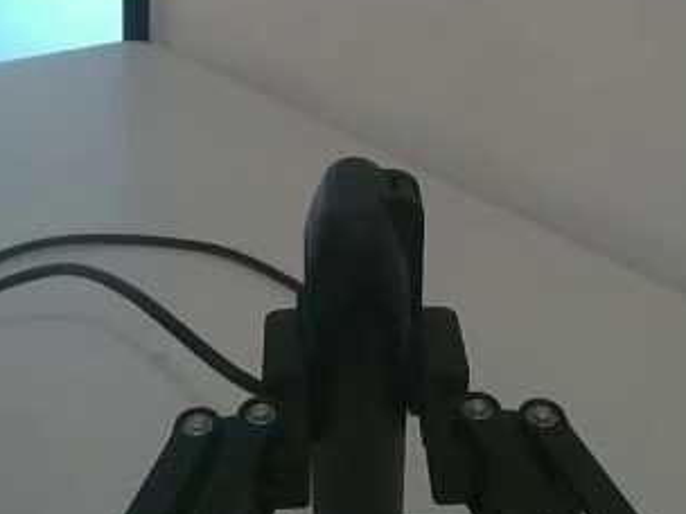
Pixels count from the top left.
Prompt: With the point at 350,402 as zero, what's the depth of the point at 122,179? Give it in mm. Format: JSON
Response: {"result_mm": 346}

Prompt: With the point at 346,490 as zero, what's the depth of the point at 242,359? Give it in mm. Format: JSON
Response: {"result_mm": 214}

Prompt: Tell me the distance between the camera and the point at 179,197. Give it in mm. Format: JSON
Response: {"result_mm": 492}

